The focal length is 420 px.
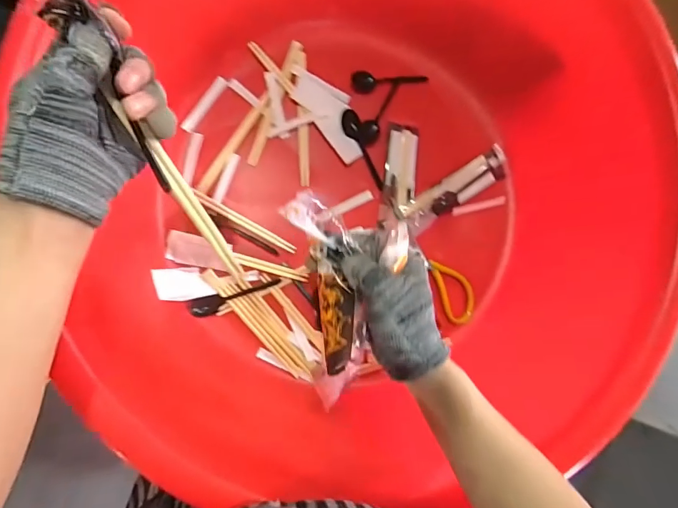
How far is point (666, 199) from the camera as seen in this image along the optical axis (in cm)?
44.7

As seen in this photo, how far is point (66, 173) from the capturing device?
24.8 cm

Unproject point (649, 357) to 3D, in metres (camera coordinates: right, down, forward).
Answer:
(0.314, 0.104, 0.421)

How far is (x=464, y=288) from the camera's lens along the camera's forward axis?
62.7 cm

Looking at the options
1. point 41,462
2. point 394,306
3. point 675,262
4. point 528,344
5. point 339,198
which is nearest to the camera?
point 394,306

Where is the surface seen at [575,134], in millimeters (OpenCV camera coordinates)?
(298, -151, 524)

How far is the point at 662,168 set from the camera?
17.74 inches

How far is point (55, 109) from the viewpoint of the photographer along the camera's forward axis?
0.775ft

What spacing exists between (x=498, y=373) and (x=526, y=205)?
0.239 meters

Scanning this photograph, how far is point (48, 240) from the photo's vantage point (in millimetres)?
252

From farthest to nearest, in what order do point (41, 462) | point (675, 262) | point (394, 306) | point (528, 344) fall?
point (41, 462)
point (528, 344)
point (675, 262)
point (394, 306)

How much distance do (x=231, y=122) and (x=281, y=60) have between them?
12.4 centimetres

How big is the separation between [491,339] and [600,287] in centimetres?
15.0

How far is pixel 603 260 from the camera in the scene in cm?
48.5

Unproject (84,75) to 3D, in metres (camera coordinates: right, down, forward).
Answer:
(-0.153, -0.107, 0.250)

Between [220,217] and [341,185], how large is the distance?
6.93 inches

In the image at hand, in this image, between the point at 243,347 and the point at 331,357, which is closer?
the point at 331,357

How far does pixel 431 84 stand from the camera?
0.673 meters

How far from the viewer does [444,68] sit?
0.648 meters

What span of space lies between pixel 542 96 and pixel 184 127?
48.7 centimetres

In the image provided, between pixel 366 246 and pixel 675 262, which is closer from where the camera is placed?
pixel 366 246

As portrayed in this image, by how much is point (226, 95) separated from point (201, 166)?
10.4 cm
